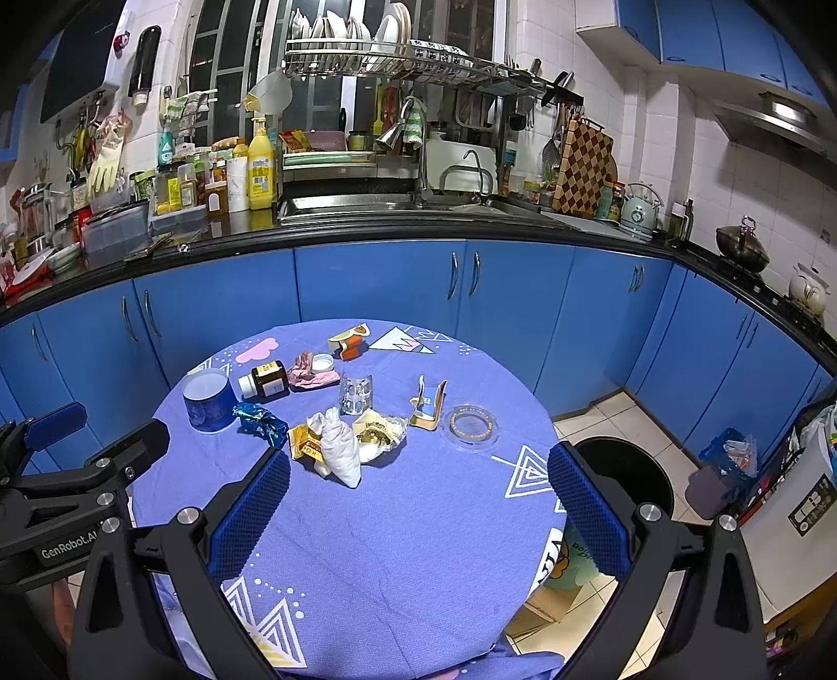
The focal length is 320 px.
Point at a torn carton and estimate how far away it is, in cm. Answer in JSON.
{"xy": [429, 404], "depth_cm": 44.2}
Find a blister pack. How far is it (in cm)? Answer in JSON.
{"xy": [356, 394], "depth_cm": 43.2}
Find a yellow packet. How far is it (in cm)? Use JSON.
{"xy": [305, 440], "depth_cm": 33.8}
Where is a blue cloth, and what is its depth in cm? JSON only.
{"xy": [419, 523], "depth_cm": 29.3}
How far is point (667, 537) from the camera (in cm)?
5.3
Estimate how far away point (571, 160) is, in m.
1.026
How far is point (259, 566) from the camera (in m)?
0.228
